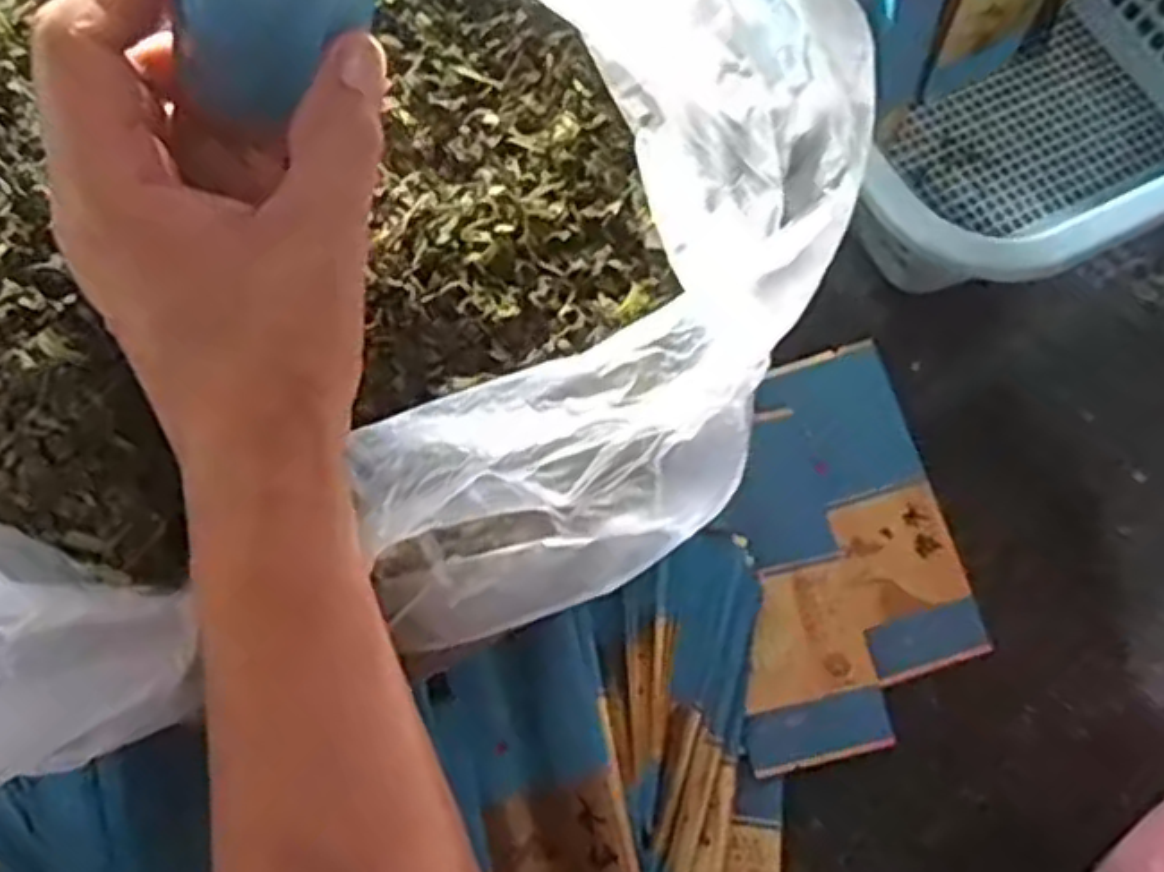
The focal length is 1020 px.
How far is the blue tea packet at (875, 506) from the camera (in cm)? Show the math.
Endpoints: (781, 367), (886, 687)
Physical span: about 13.4 cm
Span in pixels = sqrt((886 - 781)^2 + (687 - 367)^2) = 337 px
Depth = focal length * physical span / span in pixels = 1020 * 13.4 / 337 = 40.6 cm
